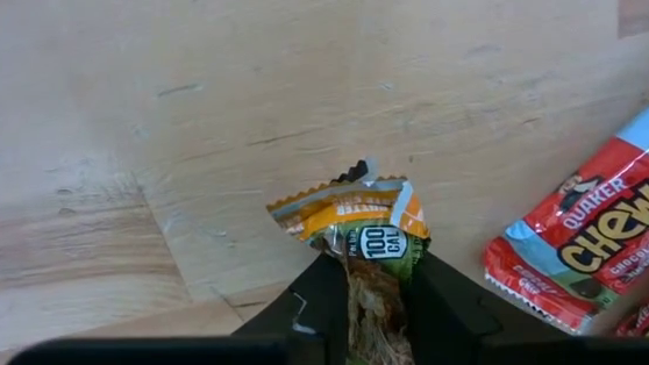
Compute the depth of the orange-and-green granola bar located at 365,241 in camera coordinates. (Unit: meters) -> About 0.087 meters from the camera.
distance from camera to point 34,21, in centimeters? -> Around 8.8 centimeters.
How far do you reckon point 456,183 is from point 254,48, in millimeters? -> roughly 62 millimeters
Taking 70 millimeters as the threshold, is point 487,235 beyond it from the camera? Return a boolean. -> true
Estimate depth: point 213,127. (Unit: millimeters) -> Depth: 96 millimeters.
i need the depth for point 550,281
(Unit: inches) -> I'd say 4.0 inches.
